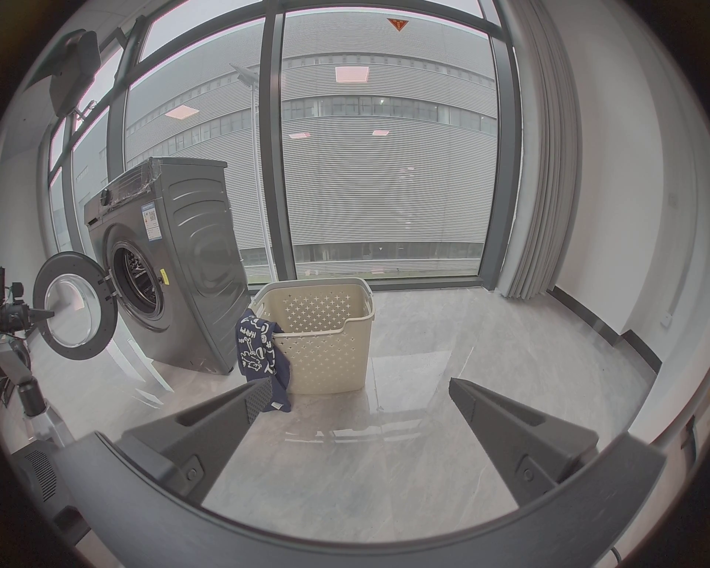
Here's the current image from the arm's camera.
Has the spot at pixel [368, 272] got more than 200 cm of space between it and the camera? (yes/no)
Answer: No
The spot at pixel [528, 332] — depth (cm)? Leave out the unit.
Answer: 85.5
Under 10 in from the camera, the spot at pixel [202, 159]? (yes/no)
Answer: No
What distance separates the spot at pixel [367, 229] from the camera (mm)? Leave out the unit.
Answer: 1231
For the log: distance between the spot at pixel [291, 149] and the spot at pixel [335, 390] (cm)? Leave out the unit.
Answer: 127.6
